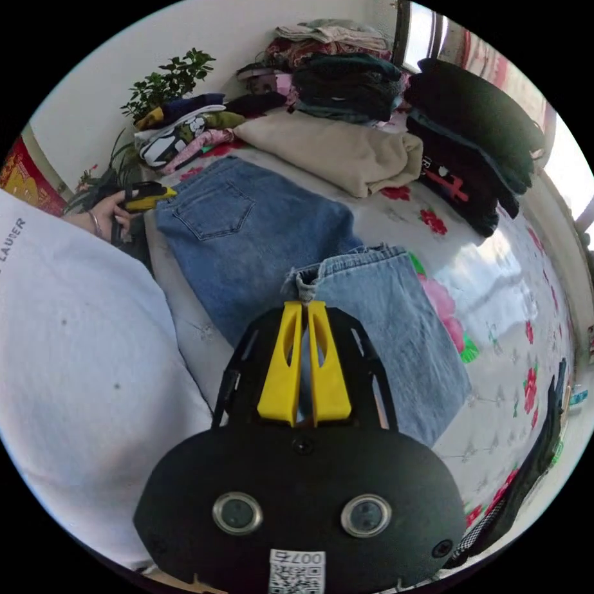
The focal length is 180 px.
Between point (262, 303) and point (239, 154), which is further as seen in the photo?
point (239, 154)

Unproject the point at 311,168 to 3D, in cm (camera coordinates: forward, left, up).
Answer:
(43.0, -4.1, 35.4)

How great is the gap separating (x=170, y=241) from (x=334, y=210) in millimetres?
372

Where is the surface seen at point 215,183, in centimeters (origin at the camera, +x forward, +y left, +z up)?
(40.4, 21.8, 30.7)

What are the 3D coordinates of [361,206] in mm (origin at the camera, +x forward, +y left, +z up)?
(394, -155, 219)

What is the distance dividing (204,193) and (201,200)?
0.091 feet

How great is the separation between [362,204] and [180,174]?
582 mm

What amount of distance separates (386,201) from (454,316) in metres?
0.327

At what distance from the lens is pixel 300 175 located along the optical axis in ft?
1.426

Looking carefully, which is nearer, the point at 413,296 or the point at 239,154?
the point at 413,296

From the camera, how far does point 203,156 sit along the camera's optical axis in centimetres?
49.0

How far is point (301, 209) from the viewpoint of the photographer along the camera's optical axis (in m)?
0.365

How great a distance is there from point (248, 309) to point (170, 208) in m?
0.365

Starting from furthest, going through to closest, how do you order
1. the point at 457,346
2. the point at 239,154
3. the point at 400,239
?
1. the point at 239,154
2. the point at 400,239
3. the point at 457,346

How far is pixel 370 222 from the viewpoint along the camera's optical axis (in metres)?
0.374

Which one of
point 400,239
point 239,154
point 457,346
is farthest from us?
point 239,154

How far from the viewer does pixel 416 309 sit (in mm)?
288

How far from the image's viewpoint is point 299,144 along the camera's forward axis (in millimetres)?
442

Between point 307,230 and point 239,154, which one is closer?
point 307,230

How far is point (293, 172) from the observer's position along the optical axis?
0.440m

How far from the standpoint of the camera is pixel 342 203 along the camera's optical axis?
1.295 ft

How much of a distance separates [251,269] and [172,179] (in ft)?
1.596

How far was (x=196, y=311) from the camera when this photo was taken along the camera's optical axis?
29.8 centimetres
